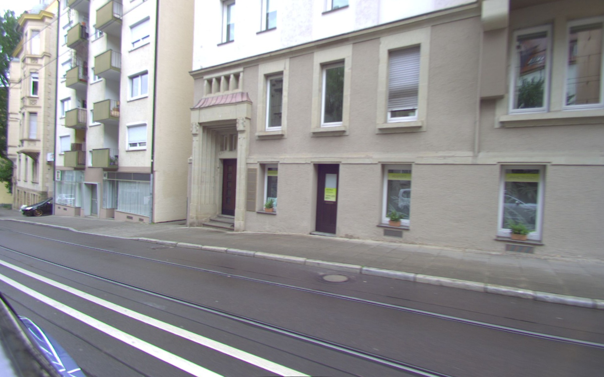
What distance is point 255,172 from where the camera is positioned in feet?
37.3

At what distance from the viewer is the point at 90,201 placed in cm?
2052

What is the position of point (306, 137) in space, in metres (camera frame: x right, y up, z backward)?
(0.31, 1.59, -10.30)

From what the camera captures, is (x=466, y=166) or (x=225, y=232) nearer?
(x=466, y=166)

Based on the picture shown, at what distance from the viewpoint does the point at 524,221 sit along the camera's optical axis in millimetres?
7520

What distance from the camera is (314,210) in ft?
33.6

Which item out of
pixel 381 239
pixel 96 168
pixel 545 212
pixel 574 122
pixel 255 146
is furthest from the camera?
pixel 96 168

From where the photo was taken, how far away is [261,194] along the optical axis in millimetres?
11462

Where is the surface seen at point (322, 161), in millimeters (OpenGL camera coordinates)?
(807, 783, -9852)

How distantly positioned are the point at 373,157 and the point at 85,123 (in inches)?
785

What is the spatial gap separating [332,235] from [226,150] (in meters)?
6.42

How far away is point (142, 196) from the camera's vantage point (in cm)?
1623

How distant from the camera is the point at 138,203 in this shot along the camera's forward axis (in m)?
16.5

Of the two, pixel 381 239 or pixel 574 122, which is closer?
pixel 574 122

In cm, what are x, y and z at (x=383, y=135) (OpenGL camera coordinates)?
(245, 142, -891)

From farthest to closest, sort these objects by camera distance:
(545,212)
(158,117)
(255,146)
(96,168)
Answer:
(96,168) > (158,117) > (255,146) > (545,212)

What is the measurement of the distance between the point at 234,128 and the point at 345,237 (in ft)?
21.0

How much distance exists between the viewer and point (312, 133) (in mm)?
10191

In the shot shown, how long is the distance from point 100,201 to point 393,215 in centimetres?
1791

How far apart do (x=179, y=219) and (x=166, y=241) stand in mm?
7299

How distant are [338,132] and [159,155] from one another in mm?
10007

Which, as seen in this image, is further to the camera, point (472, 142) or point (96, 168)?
point (96, 168)

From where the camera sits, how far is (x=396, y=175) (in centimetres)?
898
